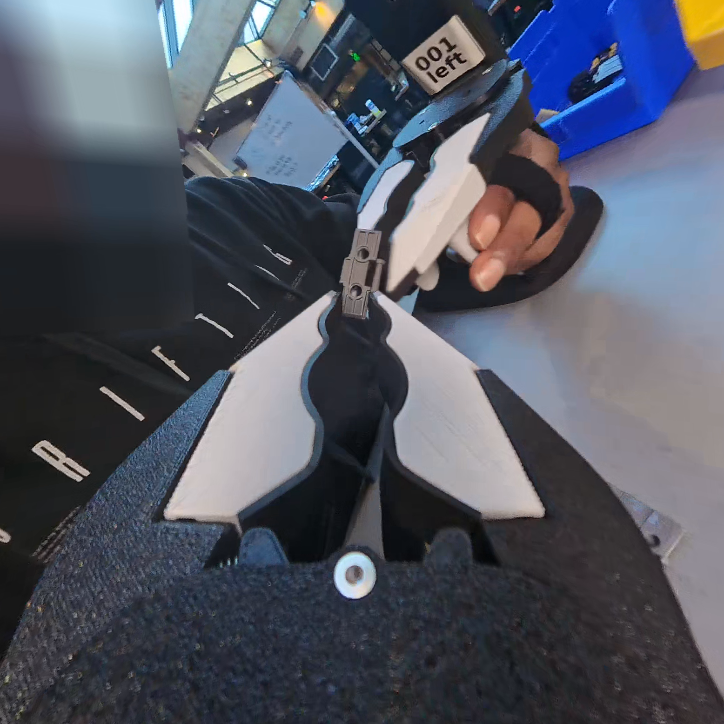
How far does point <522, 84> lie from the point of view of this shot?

Point <522, 84> appears at a camera distance of 6.4 in.

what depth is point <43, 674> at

As far as I can tell, point <43, 674> is 1.9 in from the camera.

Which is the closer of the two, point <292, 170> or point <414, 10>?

For point <292, 170> versus point <414, 10>, closer to the camera is point <414, 10>.

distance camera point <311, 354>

Seen from the camera, point <311, 354> lies at a depth of 4.0 in.

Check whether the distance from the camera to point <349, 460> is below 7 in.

no

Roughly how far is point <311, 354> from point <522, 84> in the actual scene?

distance from point <311, 354> to point <522, 84> is roughly 6.5 in

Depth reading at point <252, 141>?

The depth at point <252, 141> is 106.8 in.

